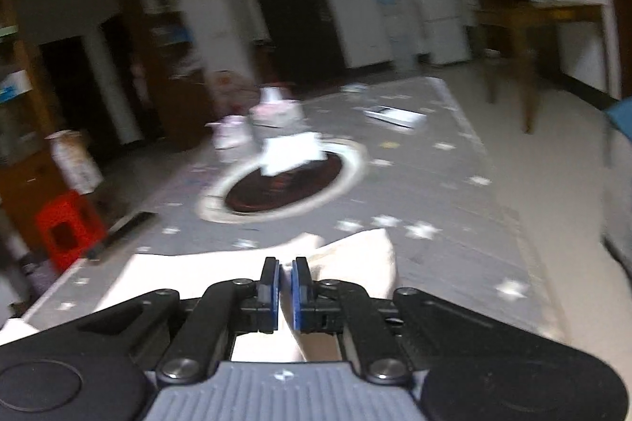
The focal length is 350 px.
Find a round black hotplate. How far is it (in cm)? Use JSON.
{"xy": [255, 192], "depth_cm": 61.8}
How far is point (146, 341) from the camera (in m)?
0.066
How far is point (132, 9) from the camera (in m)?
3.412
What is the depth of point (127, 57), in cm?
440.0
